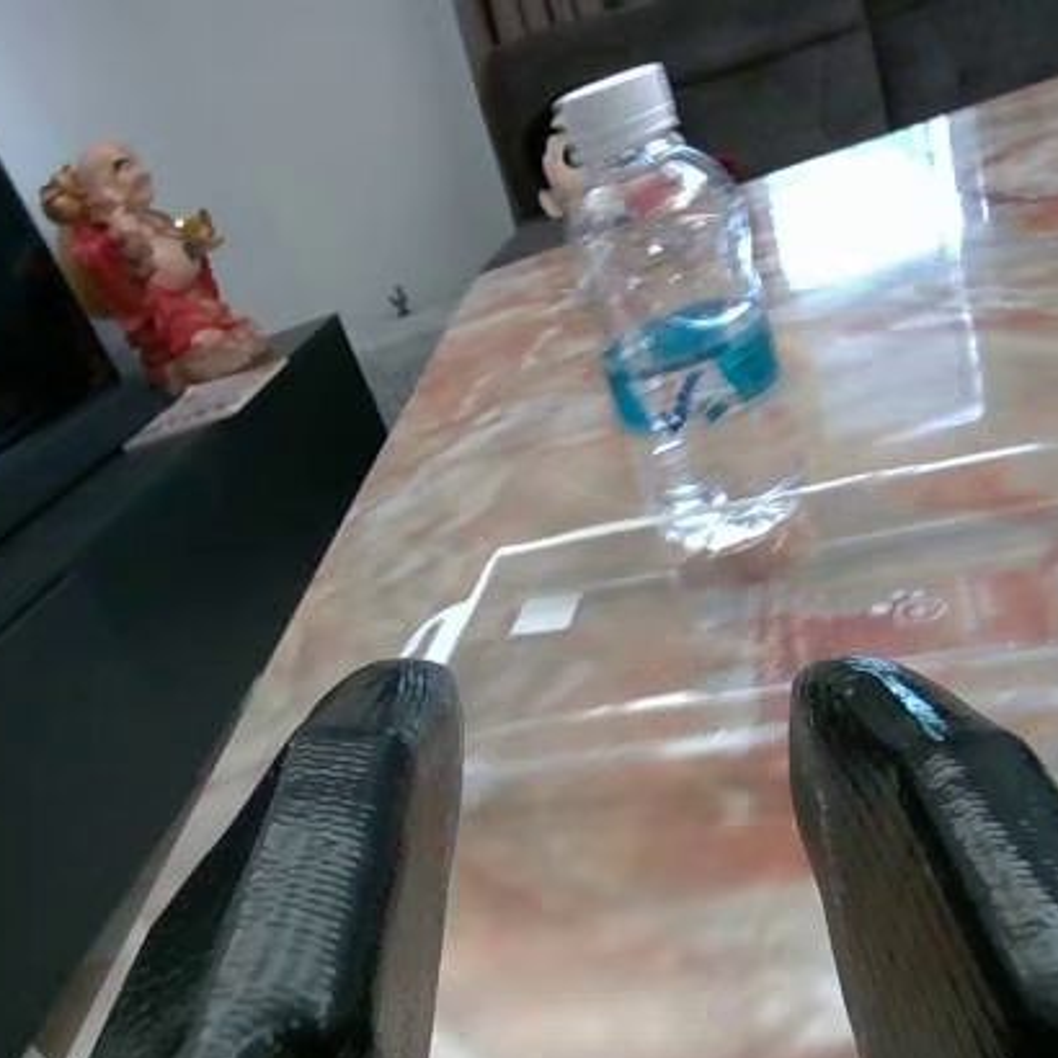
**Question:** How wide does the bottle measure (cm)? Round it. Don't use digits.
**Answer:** five centimetres

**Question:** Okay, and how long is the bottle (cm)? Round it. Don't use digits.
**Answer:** thirteen centimetres

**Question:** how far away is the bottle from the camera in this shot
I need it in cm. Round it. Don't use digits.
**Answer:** twenty-eight centimetres

